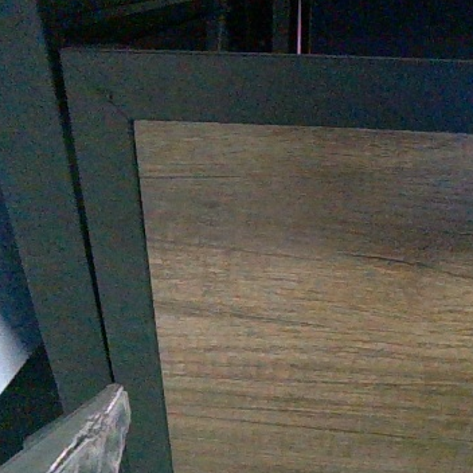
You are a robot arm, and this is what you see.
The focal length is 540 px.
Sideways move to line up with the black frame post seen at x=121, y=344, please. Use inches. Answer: 3.7 inches left.
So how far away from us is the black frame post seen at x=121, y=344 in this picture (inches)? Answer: 10.4 inches.
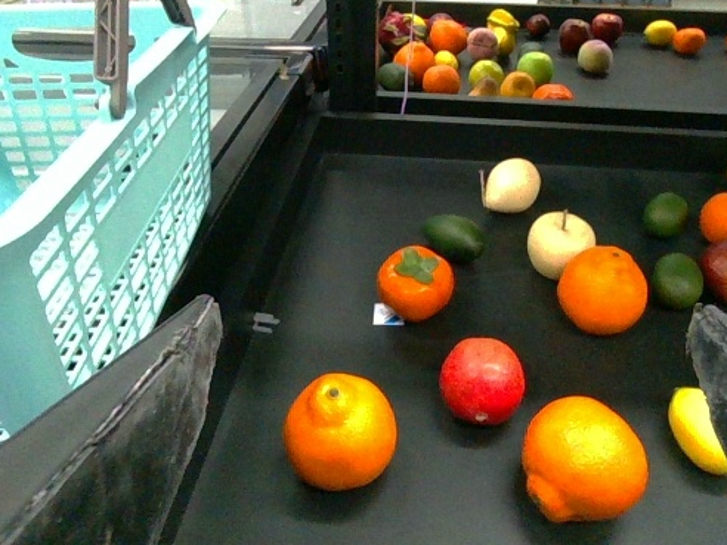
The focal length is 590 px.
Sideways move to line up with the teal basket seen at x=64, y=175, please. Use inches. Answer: 6.5 inches left.
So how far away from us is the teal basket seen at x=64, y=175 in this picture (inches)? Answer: 10.6 inches.
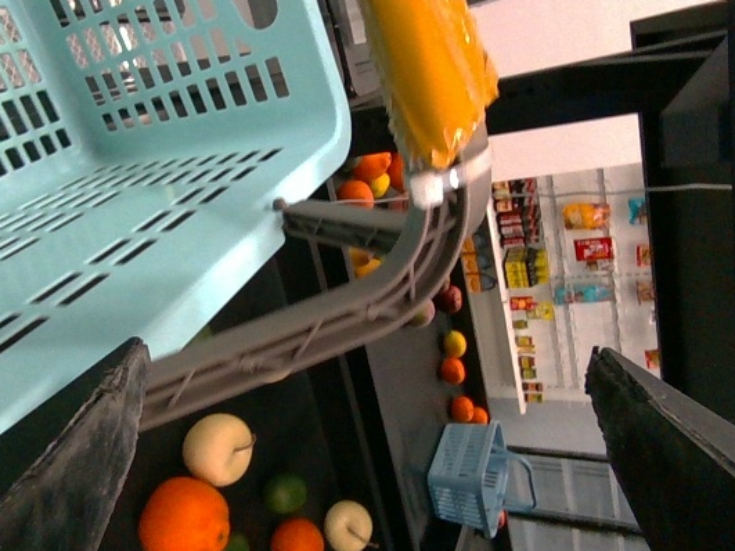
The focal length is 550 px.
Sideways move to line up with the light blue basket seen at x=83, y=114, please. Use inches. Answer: 6.8 inches left.
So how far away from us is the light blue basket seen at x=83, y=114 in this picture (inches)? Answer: 15.3 inches.
